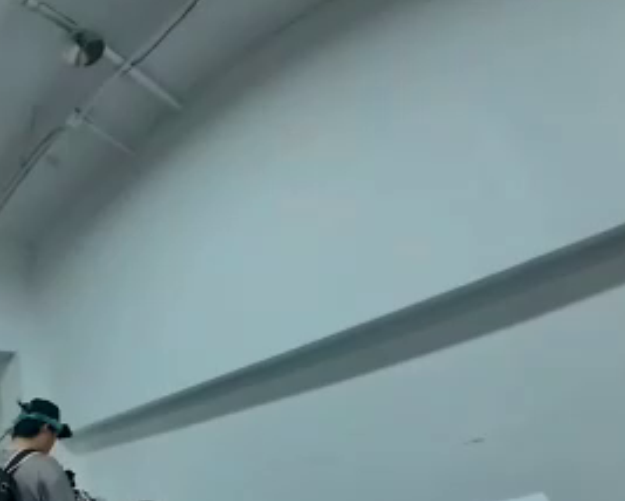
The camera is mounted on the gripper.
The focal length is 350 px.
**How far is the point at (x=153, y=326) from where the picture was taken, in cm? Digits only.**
162

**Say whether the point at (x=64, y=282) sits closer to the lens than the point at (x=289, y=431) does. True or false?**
False.

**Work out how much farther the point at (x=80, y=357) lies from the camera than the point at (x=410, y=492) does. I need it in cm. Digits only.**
64

